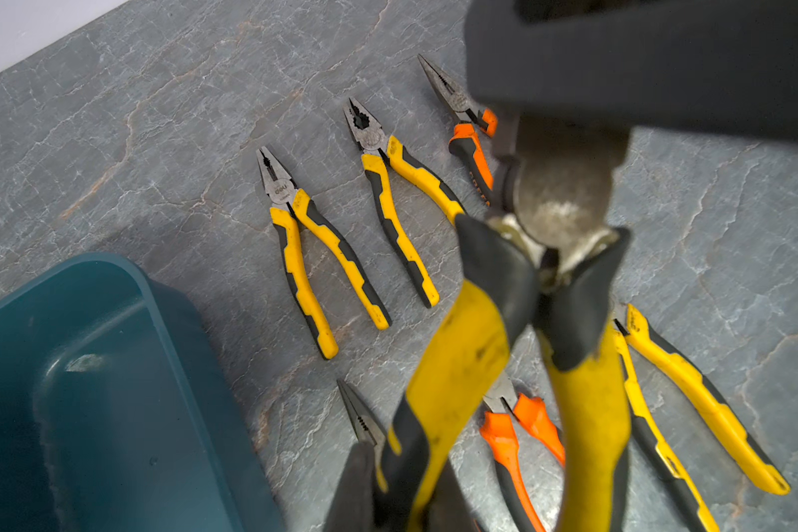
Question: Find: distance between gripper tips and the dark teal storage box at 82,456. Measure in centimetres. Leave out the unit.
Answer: 28.3

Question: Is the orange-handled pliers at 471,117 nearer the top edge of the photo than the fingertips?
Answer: yes

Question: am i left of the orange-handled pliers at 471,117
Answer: yes

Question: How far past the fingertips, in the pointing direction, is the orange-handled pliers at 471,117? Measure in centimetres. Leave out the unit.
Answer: 22.9

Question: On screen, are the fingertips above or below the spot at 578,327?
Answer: below

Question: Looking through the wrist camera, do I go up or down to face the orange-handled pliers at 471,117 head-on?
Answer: up

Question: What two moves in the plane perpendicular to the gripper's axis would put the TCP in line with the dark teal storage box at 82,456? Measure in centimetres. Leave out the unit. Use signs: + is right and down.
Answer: (-22.5, 13.8)

